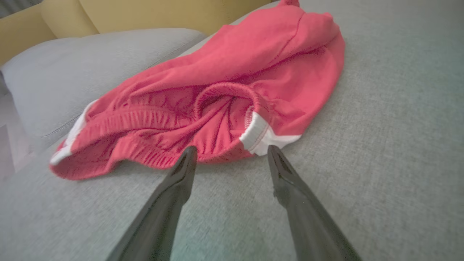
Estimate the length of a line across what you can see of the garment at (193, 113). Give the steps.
Physical span: about 30.4 cm
Endpoints: (61, 176), (344, 43)
Span in pixels = sqrt((344 - 61)^2 + (176 - 43)^2) = 313 px
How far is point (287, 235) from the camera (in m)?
0.093
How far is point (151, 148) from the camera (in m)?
0.131
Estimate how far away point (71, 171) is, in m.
0.149
